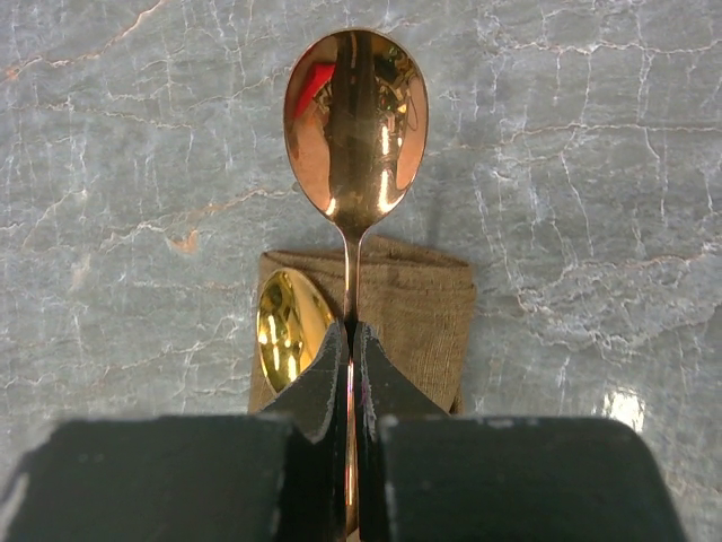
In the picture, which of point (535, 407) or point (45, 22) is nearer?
point (535, 407)

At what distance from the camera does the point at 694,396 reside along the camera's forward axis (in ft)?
0.519

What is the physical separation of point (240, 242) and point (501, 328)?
13.1 centimetres

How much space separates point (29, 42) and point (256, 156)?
0.190 meters

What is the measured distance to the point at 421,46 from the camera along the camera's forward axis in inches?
7.73

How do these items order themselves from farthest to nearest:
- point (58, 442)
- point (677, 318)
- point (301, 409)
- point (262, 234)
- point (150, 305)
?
point (150, 305)
point (262, 234)
point (677, 318)
point (301, 409)
point (58, 442)

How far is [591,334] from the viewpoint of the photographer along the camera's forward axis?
17.0cm

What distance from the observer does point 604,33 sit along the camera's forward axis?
0.173 m

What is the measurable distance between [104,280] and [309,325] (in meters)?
0.143

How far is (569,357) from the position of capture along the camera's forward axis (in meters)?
0.172

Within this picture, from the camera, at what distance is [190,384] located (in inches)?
9.01

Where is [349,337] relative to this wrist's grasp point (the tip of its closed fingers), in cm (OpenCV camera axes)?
(-0.1, -0.1, -1.7)

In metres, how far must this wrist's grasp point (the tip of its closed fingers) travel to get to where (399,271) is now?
0.047

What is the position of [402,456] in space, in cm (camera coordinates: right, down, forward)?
(0.3, 1.4, 3.3)

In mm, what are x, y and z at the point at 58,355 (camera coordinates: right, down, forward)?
(-179, 49, 260)

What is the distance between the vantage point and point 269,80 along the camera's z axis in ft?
0.725

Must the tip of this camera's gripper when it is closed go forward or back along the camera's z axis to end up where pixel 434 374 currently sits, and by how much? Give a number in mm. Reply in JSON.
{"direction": "forward", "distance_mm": 35}

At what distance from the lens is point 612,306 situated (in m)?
0.168

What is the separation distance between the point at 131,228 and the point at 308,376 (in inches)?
7.62

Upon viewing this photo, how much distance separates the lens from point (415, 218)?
0.637 ft

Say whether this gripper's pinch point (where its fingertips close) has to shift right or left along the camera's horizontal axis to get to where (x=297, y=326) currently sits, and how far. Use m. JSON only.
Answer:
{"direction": "left", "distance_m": 0.024}

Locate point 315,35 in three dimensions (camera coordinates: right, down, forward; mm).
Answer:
(-21, -115, 214)

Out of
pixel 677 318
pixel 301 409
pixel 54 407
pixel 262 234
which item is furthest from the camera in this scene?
pixel 54 407

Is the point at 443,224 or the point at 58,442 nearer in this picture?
the point at 58,442

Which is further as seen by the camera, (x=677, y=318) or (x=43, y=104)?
(x=43, y=104)

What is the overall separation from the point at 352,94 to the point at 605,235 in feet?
0.372

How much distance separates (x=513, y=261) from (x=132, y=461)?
170mm
